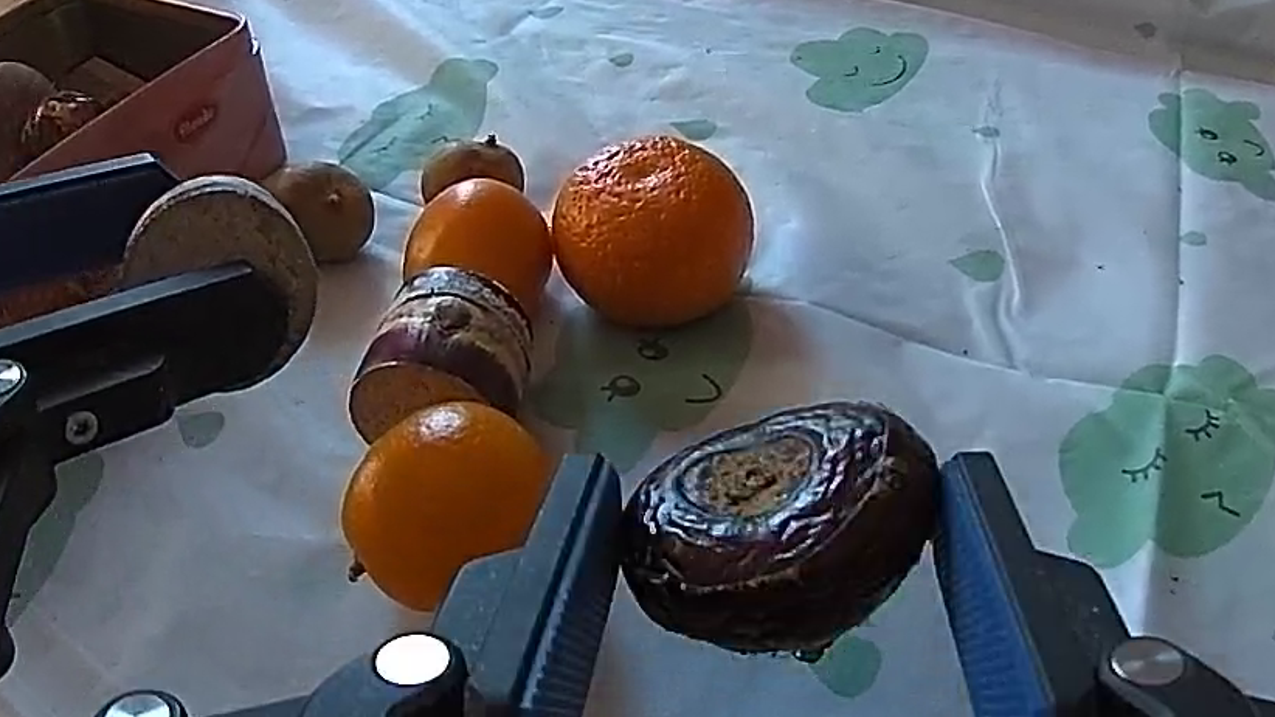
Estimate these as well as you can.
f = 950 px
**how wide the large orange mandarin is? Use cm. Reply in plain English.**
Around 4.5 centimetres across.

**Estimate depth: the large orange mandarin. Use cm. Reply in plain English.**
20.2 centimetres or so.

**Between the dark brown wrinkled round fruit at (784,522) and the large orange mandarin at (652,227), what's the distance? Use cm. Reply in plain English.**
roughly 10.5 centimetres

